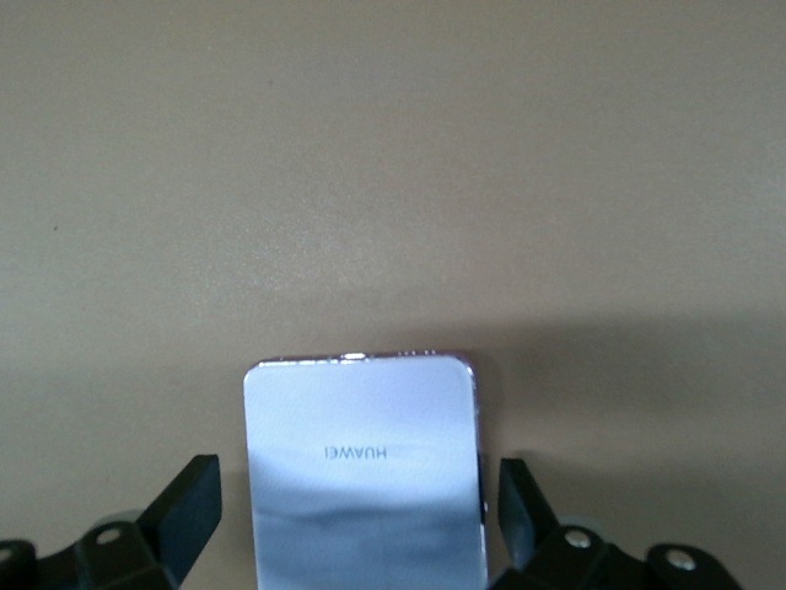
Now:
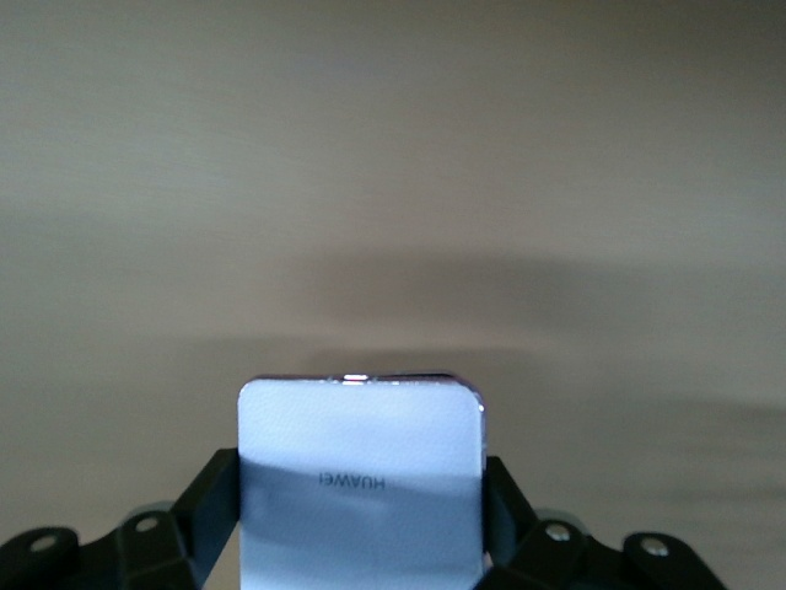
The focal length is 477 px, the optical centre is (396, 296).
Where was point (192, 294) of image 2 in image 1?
out of view
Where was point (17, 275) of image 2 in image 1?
[624, 108]
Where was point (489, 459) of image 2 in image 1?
on the gripper
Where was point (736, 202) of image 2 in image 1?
out of view
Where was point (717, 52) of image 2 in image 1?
out of view
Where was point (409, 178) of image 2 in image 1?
out of view
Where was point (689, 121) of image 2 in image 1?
out of view
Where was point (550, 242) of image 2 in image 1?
out of view
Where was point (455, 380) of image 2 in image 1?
moved
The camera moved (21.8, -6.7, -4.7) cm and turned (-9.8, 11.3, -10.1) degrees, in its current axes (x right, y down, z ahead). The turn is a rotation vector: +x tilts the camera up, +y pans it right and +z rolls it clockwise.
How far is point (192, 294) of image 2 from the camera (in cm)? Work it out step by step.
Same point in image 1: out of view, so can't triangulate
Estimated depth ~ 20.7 cm
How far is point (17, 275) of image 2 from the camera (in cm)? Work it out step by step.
Same point in image 1: (624, 108)
Lens distortion: small
Without the rotation = (624, 108) rotated by (9.8, -11.3, 10.1) degrees = (565, 62)
Shift in x = 565 - 17 = 548 px
Pixels from centre = 565 - 396 = 169 px
Depth = (focal length * move right - pixels from centre * move ahead) / shift = (477 * 21.8 - 169 * (-4.7)) / 548 = (10398.6 - (-794.3)) / 548 = 11192.9 / 548 = 20.4 cm
